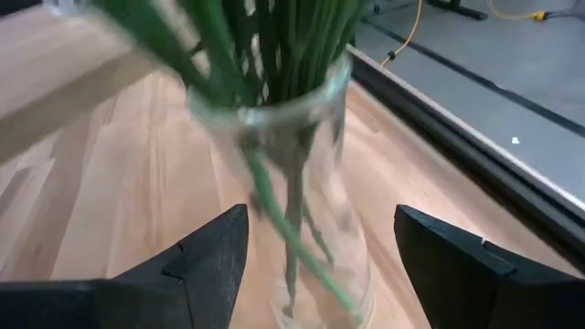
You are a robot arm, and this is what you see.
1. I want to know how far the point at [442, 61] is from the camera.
Around 2.03 meters.
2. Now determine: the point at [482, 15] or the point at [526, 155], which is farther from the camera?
My answer is the point at [482, 15].
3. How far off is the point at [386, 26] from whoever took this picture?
It's 2.62 meters away.
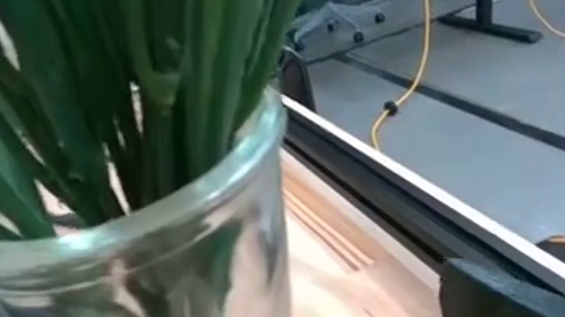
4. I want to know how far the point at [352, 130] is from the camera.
Around 2.23 meters.
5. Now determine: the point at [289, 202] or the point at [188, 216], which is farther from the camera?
My answer is the point at [289, 202].
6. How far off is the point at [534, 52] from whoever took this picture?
It's 2.58 meters away.
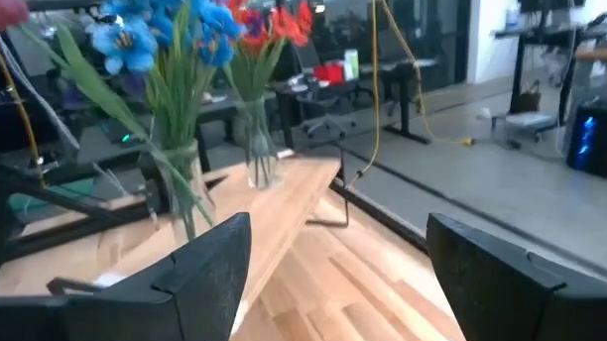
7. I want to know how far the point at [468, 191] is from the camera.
Around 2.27 meters.
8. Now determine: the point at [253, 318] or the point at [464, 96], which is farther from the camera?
My answer is the point at [464, 96].
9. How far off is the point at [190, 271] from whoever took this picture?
It's 0.07 meters away.
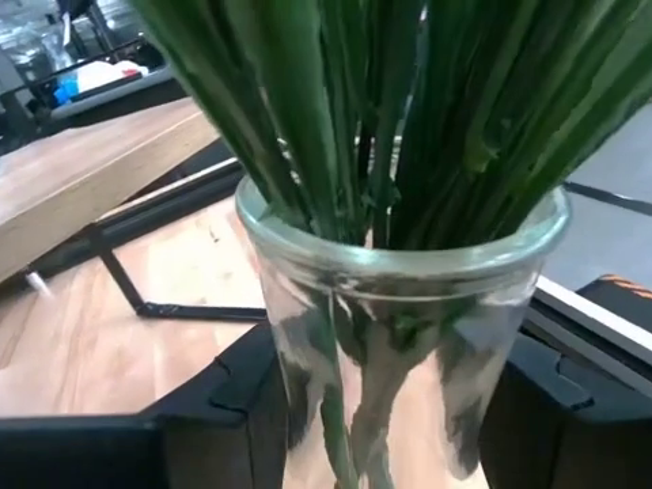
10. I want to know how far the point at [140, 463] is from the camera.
Around 0.04 meters.
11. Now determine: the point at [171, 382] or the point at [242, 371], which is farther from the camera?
My answer is the point at [171, 382].
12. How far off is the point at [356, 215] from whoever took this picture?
It's 0.07 meters away.
